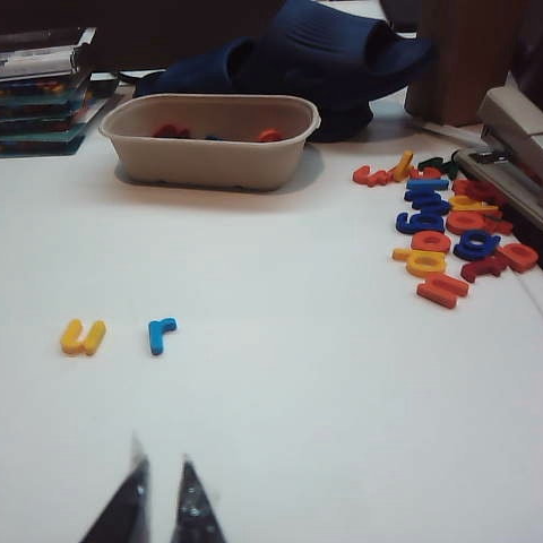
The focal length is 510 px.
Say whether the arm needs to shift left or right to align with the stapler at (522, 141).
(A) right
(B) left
A
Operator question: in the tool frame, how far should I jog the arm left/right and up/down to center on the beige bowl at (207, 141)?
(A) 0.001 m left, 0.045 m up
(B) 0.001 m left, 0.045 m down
B
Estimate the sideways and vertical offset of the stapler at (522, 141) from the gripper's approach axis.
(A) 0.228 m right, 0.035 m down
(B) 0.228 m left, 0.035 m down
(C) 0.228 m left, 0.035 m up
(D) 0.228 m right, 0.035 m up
A
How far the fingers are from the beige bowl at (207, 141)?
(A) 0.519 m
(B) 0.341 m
B
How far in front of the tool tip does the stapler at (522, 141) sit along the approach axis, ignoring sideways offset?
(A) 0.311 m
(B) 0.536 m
A
